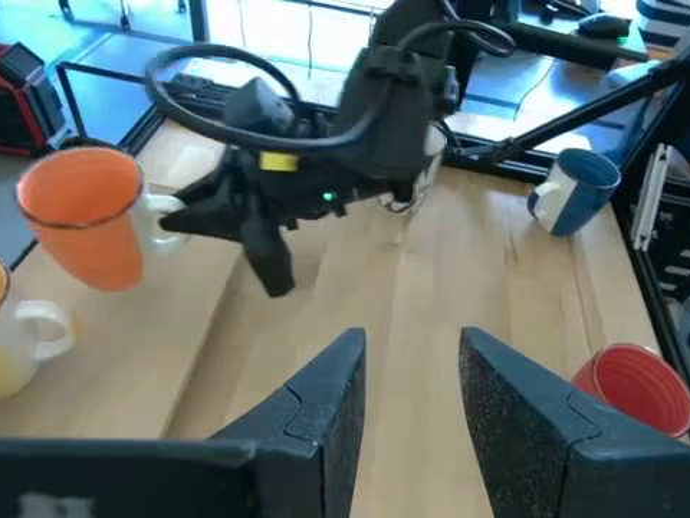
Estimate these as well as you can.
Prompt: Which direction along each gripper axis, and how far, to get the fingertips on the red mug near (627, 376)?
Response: Roughly 22.9 cm right, 18.9 cm down and 27.2 cm forward.

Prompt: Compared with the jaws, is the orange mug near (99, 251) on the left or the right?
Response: Should be left.

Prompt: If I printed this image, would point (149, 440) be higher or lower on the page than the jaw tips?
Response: Point (149, 440) is lower in the image.

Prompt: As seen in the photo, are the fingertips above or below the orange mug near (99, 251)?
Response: The fingertips appear below the orange mug near (99, 251) in the photo.

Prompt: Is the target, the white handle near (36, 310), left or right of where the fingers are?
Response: I'd say left.

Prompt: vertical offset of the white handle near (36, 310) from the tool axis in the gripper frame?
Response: For the arm to point straight at the white handle near (36, 310), its up/down shift in the gripper's frame is 8.8 cm down.

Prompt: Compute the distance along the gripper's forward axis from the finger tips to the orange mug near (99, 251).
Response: About 23.3 cm along the axis.

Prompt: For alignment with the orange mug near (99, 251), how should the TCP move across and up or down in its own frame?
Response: The in-plane displacement from the gripper axis to the orange mug near (99, 251) amounts to 21.3 cm left and 5.4 cm down.

